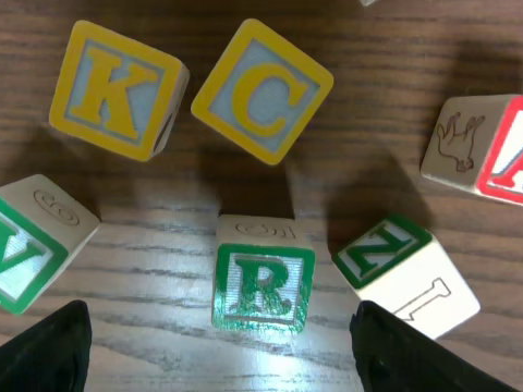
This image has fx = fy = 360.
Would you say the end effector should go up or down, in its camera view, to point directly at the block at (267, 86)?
up

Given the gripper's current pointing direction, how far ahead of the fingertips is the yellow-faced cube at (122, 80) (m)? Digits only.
0.028

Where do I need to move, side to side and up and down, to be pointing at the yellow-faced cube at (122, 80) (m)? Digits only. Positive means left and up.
0.025, 0.059

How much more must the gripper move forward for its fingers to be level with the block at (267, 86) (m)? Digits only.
0.028

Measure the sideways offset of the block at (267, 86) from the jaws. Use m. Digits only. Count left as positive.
-0.014

